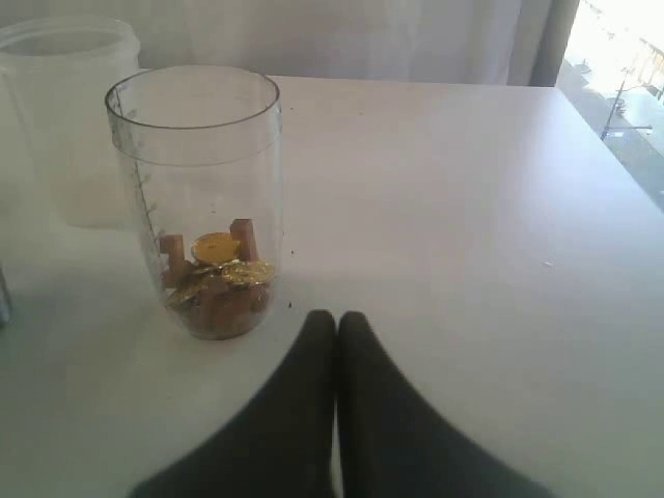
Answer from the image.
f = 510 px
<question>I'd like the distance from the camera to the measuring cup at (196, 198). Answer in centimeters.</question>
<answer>26.1</answer>
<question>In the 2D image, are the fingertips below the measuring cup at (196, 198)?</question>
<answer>yes</answer>
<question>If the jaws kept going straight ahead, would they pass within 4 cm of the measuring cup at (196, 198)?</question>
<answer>no</answer>
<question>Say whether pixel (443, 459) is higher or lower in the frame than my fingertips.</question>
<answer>lower</answer>
